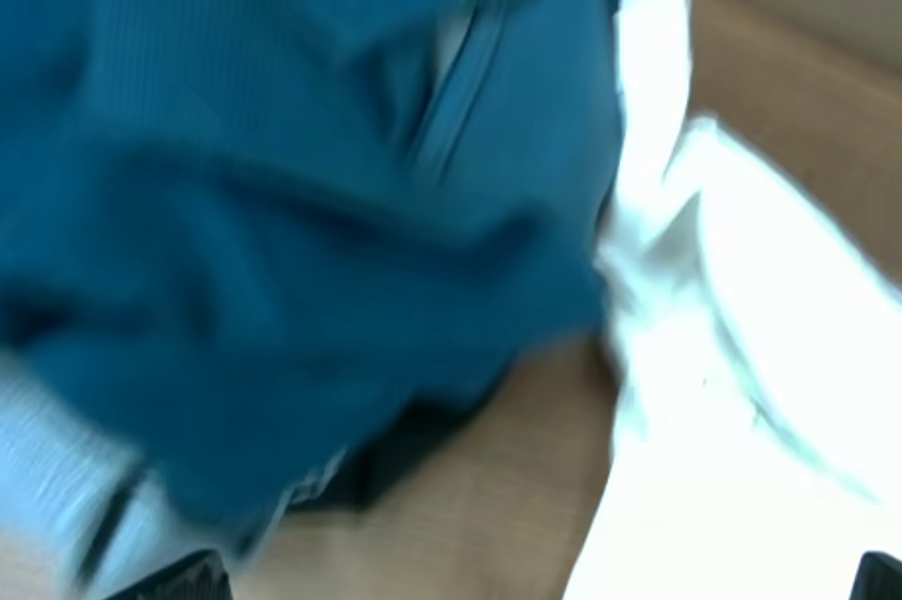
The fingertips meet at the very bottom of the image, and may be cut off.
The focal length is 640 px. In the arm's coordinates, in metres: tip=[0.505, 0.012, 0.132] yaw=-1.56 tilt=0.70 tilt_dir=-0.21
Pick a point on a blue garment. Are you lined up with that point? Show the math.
Blue garment: at (257, 229)
Spot straight below the gripper: (470, 535)
Offset right in the image ≈ -0.052 m
Offset up in the image ≈ 0.063 m
Image right, in the arm's axes = (cos(yaw), sin(yaw)) = (cos(-1.56), sin(-1.56)) = (0.011, -1.000)
Image up, in the arm's axes = (-sin(yaw), cos(yaw)) = (1.000, 0.011)
Move = offset right × image right + offset up × image up = -0.052 × (0.011, -1.000) + 0.063 × (1.000, 0.011) = (0.062, 0.053) m
New position = tip + move = (0.505, 0.012) + (0.062, 0.053) = (0.567, 0.065) m
Distance to move = √(0.062² + 0.053²) = 0.082 m
Lined up (within 0.02 m)? 0.082 ≥ 0.02, so no
